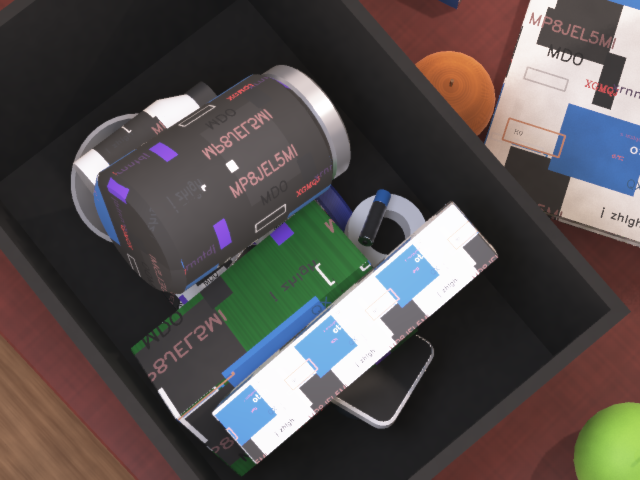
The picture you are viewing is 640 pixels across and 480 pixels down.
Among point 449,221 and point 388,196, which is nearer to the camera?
point 449,221

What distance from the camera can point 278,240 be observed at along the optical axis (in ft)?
2.88

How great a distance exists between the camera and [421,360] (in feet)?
2.99

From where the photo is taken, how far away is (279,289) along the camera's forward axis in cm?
85.5

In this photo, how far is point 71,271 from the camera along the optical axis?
3.343ft

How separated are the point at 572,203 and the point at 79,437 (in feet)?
2.67

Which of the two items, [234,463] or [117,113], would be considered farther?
[117,113]

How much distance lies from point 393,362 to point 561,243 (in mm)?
165

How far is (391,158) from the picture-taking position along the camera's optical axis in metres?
1.01

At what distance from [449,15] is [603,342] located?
277 mm

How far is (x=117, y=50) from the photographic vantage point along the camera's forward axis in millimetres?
982

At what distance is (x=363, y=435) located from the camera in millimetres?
991

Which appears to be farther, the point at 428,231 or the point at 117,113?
the point at 117,113

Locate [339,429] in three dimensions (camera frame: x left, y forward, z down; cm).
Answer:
(-1.4, 99.2, 13.7)

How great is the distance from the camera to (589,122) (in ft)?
3.36

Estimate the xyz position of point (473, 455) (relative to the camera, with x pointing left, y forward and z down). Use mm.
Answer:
(-111, 990, 156)

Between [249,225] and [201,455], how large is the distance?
0.25 m
